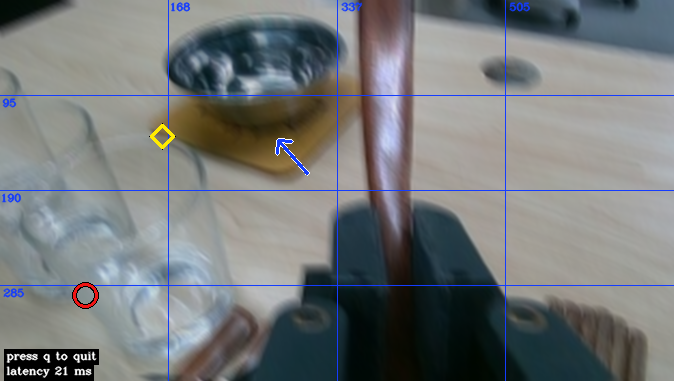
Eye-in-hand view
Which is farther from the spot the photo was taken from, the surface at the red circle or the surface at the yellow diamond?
the surface at the yellow diamond
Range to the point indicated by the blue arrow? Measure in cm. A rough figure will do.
35 centimeters
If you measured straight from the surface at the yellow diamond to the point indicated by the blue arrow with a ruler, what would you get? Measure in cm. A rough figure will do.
9 centimeters
